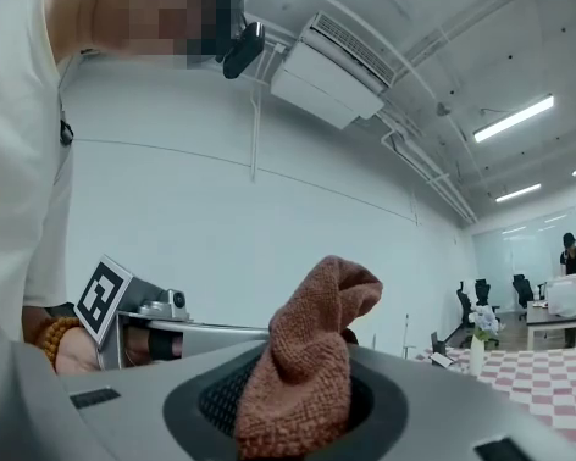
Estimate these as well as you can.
farther object (point (x=127, y=261) | point (x=315, y=370)):
point (x=127, y=261)
camera distance point (x=341, y=187) minus point (x=252, y=398):
1678 millimeters
point (x=151, y=237) depth estimate:
909 millimeters
point (x=227, y=292) compared to point (x=265, y=204), nearer:
point (x=227, y=292)
3D distance between point (x=315, y=370) and point (x=265, y=204):
1269 millimeters
real distance point (x=227, y=292) to point (x=252, y=398):
1064 millimeters
